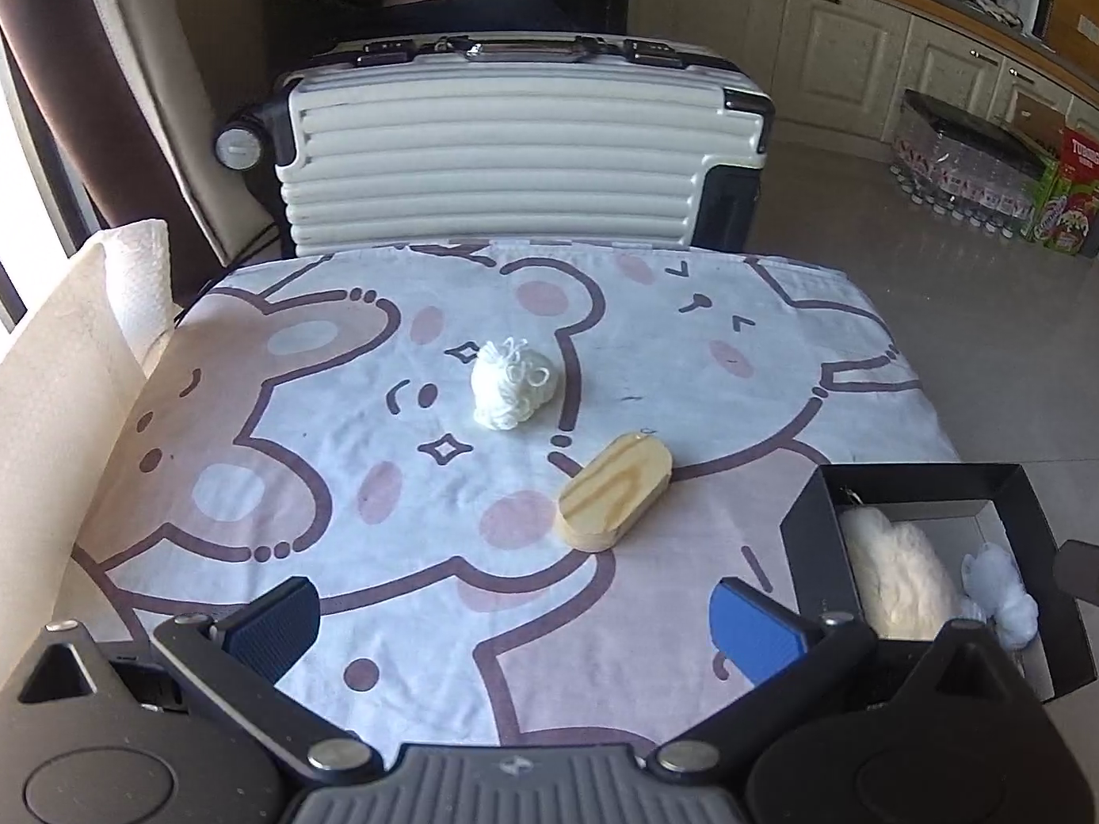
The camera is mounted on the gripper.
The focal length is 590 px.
the wooden oval block span across: 2 inches
farther from lens, the black box seen at <962, 505> or the white ribbed suitcase: the white ribbed suitcase
closest to lens, the bear-print cloth or the wooden oval block: the wooden oval block
